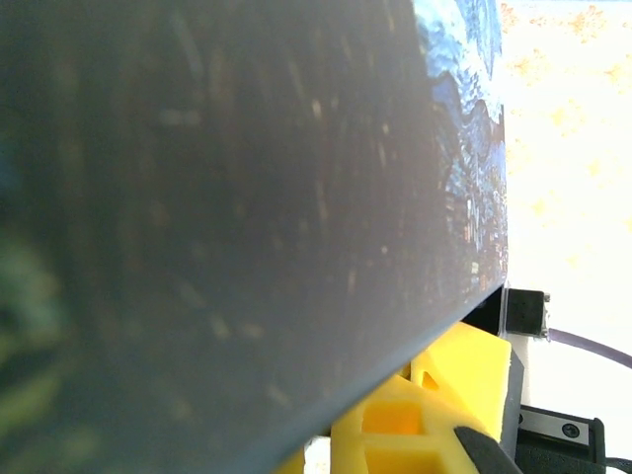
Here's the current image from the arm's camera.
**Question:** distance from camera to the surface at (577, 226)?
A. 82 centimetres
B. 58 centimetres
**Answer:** B

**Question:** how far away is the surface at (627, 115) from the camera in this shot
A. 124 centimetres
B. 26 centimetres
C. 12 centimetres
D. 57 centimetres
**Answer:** D

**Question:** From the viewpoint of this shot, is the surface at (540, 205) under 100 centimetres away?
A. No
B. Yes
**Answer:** B

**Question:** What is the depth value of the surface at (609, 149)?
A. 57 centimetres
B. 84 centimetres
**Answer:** A

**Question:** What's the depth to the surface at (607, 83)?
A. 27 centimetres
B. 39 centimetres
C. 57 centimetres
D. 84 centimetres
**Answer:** C

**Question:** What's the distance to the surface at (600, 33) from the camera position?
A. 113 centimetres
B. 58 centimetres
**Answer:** B

